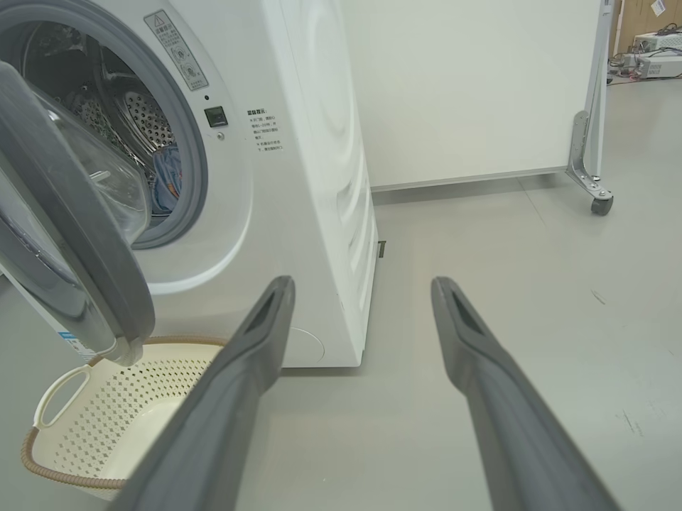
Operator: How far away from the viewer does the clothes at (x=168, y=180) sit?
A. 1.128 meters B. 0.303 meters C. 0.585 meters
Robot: C
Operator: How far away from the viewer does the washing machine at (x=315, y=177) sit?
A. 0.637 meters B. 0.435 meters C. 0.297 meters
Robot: B
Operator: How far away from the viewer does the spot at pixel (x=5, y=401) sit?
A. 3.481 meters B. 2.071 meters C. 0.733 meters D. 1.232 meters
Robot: C
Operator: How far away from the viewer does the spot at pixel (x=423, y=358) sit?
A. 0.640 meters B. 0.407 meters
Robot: A
